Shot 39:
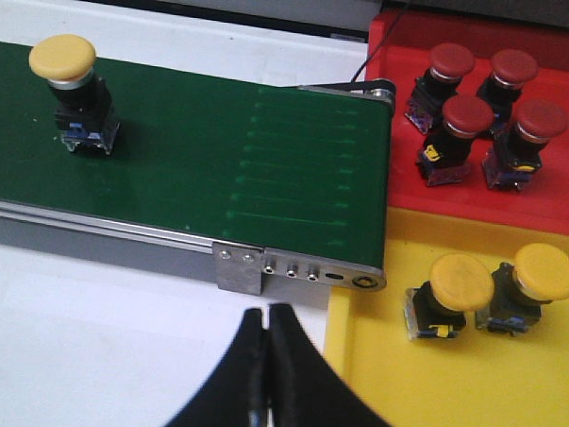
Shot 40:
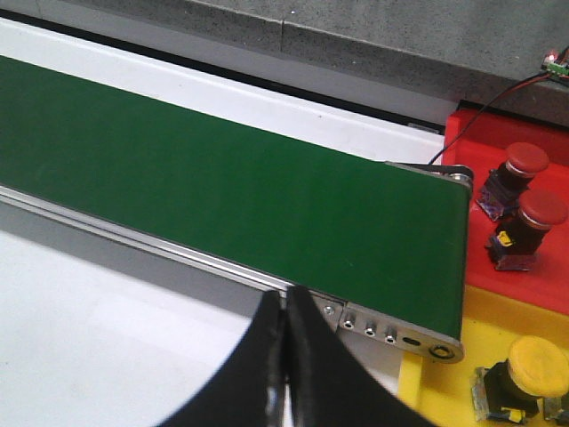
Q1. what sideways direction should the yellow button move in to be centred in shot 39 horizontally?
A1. Right

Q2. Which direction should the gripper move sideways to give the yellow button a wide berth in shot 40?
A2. Left

